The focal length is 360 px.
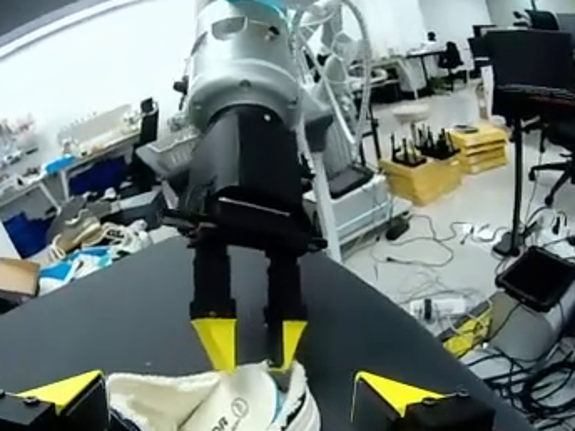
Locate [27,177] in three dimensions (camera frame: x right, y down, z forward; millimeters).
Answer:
(-3132, -554, 3467)

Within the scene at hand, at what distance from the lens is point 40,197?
11.542 feet

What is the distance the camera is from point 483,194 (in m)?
2.092

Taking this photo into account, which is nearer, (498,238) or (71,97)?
(498,238)

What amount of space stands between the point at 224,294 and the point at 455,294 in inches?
55.56

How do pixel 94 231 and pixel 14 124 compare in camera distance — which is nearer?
pixel 94 231

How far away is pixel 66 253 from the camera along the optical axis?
1111 mm

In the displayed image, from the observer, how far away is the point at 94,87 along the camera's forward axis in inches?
150.28

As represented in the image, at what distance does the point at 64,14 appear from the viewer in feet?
10.332

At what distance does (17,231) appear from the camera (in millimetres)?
3161

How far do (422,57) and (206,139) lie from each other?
6331mm

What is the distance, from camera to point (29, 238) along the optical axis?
3.277m

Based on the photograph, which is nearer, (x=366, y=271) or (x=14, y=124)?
(x=366, y=271)

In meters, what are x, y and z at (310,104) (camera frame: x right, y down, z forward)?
(0.133, -0.600, 1.847)

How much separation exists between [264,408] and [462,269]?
1566 millimetres

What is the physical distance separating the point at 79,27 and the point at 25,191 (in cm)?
222.2

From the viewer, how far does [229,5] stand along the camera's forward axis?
0.904 feet

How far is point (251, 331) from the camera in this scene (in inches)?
13.42

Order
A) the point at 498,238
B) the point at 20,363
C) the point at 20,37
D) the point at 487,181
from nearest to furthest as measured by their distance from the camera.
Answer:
the point at 20,363 → the point at 498,238 → the point at 487,181 → the point at 20,37

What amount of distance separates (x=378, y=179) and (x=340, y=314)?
5.185 ft

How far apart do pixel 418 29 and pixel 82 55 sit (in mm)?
5308

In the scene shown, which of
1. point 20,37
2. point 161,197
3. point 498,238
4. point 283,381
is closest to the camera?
point 283,381

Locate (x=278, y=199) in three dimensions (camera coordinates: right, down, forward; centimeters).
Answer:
(-0.6, -1.1, 24.1)
